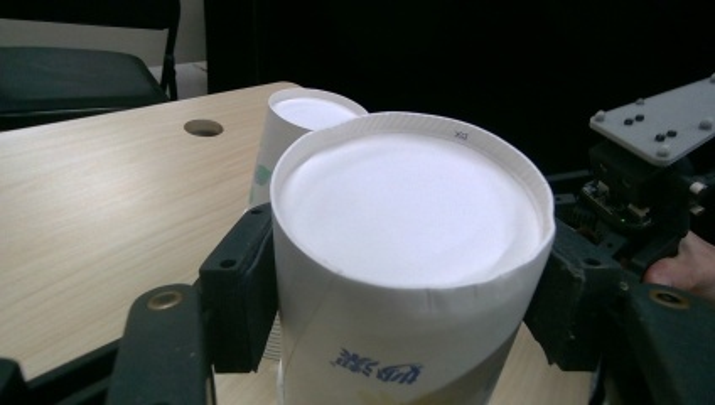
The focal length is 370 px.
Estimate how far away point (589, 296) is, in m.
0.070
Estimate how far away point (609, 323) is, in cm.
6.9
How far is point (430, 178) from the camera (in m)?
0.082
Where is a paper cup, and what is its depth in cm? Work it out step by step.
Location: (413, 203)
Edge pixels: (278, 260), (547, 256)
Apparent span = √((547 - 278)² + (260 - 256)²) = 269 px
Real span ≈ 5.0 cm
Distance from the camera = focal length × real span / apparent span = 370 × 5.0 / 269 = 6.9 cm
